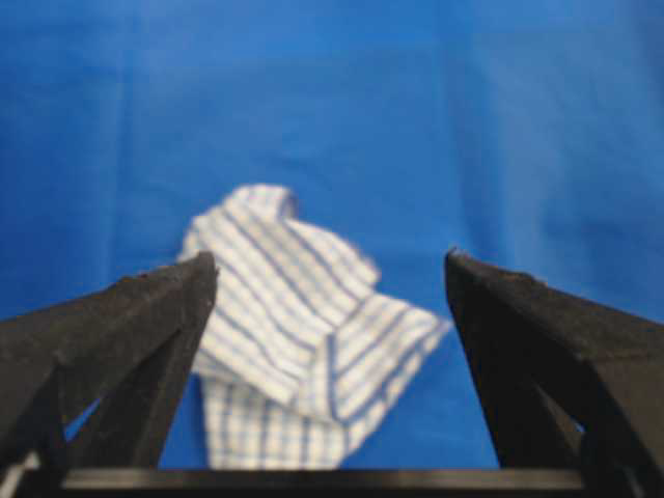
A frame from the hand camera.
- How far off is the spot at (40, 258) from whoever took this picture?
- 51.5 cm, roughly.
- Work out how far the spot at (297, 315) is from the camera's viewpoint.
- Looks like 47.4 cm.
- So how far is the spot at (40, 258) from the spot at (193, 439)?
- Estimated: 18.8 cm.
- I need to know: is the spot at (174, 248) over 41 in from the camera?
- no
